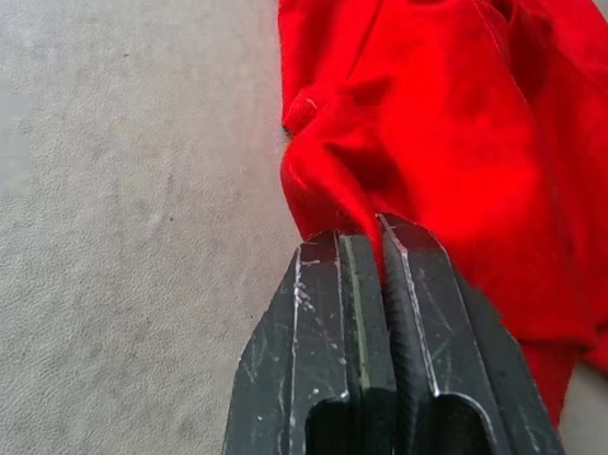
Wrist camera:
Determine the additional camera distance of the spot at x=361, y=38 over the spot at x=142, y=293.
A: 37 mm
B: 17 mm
A
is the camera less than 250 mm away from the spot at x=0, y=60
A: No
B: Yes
B
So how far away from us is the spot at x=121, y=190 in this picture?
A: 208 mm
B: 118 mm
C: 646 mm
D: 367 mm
B
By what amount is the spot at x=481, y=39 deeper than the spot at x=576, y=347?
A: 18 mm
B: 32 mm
B
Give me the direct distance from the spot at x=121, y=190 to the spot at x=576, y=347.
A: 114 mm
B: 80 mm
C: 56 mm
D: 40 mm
A
